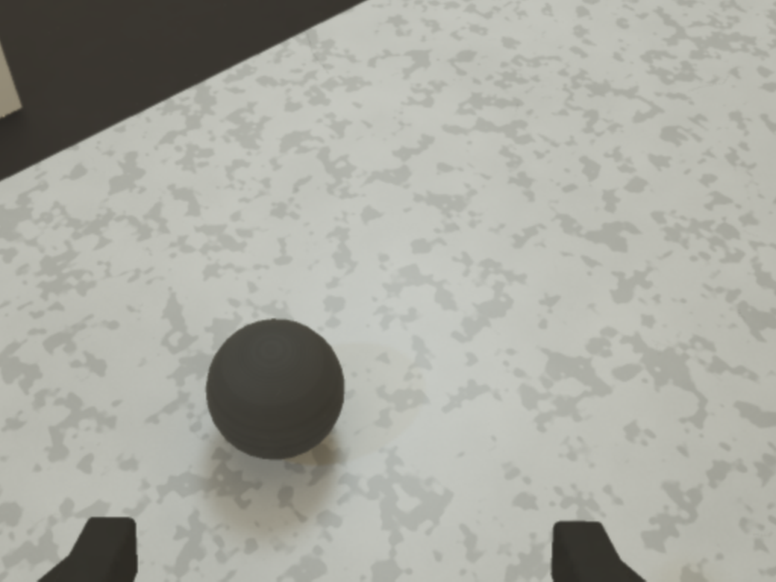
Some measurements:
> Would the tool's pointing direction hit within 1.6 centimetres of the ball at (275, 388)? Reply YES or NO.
NO
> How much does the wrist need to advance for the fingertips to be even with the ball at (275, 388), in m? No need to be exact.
0.12 metres
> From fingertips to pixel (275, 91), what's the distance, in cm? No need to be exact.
28 centimetres
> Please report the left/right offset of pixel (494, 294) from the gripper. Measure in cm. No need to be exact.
right 5 centimetres
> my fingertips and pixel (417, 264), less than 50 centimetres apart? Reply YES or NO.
YES
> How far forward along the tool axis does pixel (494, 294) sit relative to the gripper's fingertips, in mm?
187 millimetres
